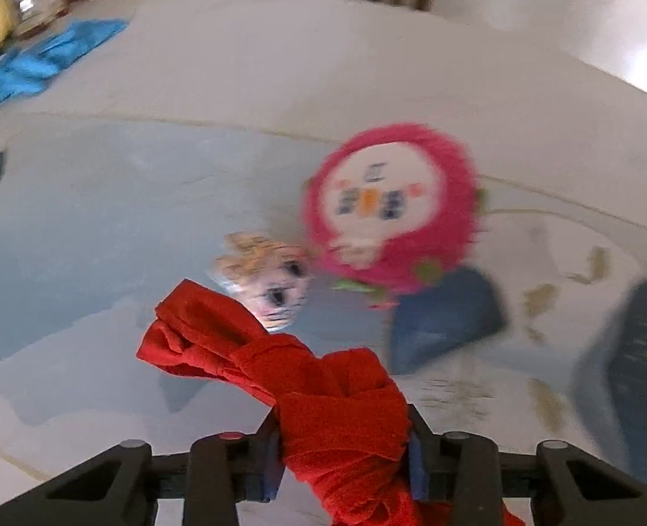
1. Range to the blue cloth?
16.7 inches
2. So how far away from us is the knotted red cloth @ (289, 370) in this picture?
5.3 inches
